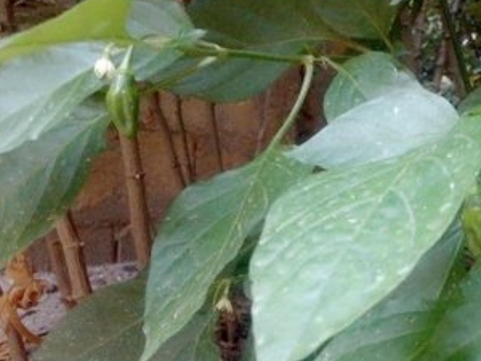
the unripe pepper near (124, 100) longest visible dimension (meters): 0.04
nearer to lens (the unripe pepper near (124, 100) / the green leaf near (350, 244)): green leaf
